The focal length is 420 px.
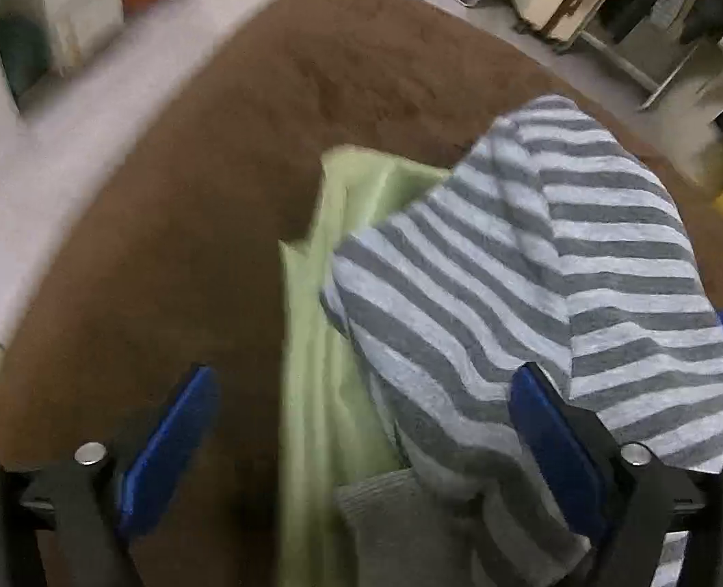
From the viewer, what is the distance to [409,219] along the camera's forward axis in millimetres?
178

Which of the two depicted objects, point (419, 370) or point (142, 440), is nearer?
point (142, 440)

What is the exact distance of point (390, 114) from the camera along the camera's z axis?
31.5cm

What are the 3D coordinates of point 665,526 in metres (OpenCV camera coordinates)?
(0.052, 0.042, 0.050)

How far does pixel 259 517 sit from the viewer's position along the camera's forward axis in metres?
0.182

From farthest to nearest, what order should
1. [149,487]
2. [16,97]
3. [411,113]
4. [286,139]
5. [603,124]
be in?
[16,97]
[603,124]
[411,113]
[286,139]
[149,487]

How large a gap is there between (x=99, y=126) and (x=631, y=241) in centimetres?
92.7

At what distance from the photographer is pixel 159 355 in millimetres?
195

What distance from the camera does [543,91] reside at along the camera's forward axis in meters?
0.434

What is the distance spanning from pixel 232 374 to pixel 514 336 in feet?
0.449

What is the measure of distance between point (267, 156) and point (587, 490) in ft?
0.837

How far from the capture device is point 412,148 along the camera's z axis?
0.308 metres

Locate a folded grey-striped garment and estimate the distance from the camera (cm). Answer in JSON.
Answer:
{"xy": [527, 282], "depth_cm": 15.4}

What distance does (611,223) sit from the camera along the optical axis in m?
0.153

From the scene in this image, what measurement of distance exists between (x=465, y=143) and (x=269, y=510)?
309mm

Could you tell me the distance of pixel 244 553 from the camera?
0.172 metres

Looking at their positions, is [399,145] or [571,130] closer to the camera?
[571,130]

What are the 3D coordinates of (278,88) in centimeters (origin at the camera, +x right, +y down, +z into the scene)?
(-6.4, -15.5, 28.8)

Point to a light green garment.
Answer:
[328,364]
